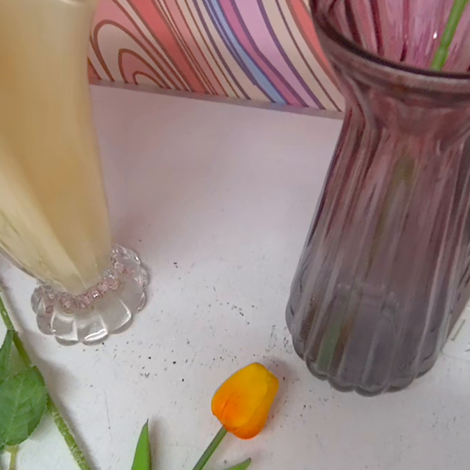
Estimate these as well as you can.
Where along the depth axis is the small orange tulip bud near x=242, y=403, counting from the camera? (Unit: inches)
about 11.4 inches
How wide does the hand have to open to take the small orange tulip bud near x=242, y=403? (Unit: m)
about 0.043 meters
